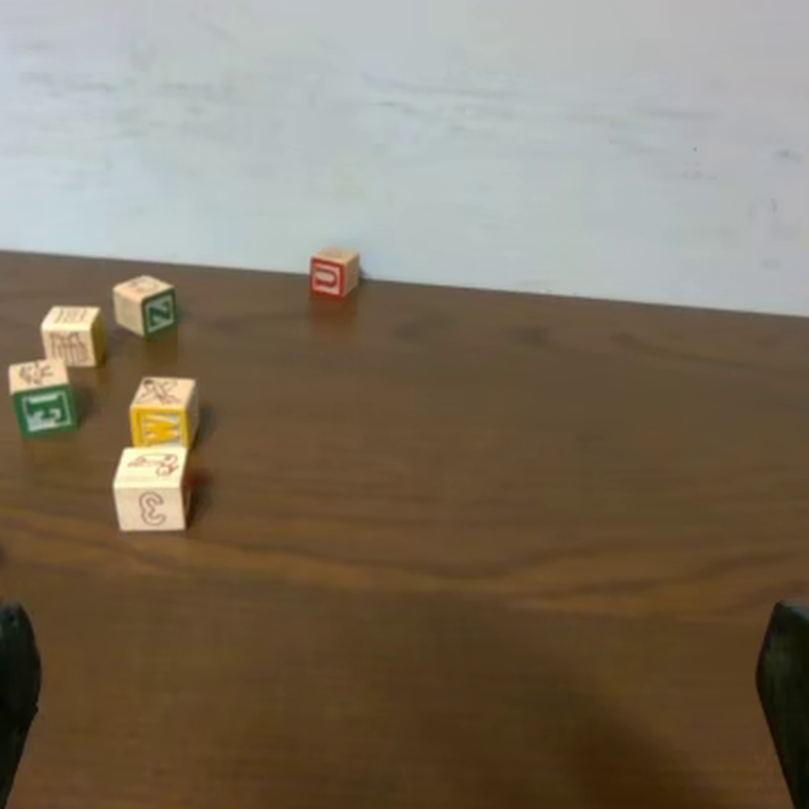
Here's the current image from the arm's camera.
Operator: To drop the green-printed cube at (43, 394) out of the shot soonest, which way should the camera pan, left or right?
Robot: Right.
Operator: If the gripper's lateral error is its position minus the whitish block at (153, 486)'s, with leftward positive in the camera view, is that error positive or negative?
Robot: Negative.
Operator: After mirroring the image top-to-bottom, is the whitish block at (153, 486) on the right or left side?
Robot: Left.
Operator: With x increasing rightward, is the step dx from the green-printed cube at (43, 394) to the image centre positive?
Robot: Yes.
